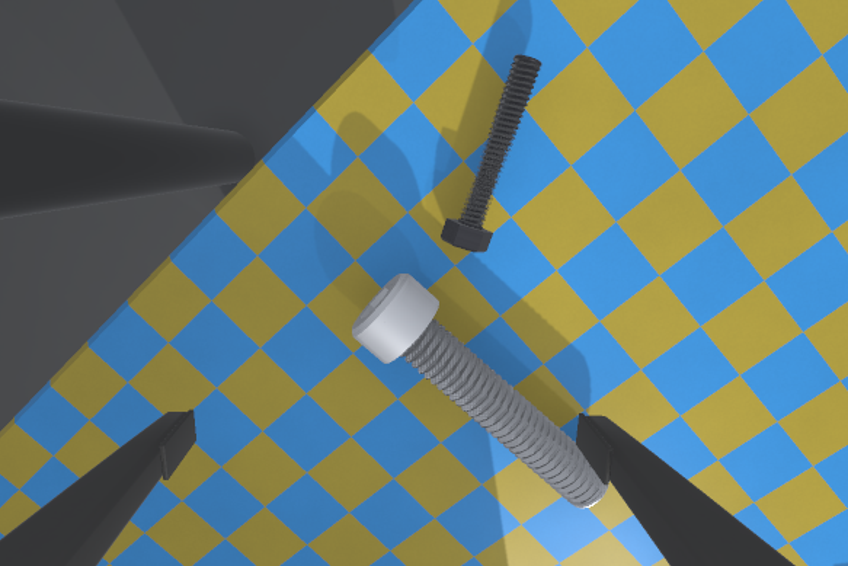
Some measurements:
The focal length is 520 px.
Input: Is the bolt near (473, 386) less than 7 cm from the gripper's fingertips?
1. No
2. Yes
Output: 2
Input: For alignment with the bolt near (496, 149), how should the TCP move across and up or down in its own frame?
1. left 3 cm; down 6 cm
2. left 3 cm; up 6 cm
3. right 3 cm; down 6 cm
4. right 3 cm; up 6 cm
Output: 4
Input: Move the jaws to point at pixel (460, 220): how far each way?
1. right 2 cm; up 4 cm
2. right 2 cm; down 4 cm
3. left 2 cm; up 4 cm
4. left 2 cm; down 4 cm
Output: 1
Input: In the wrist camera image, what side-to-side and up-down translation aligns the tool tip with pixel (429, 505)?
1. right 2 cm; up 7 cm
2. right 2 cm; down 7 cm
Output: 2
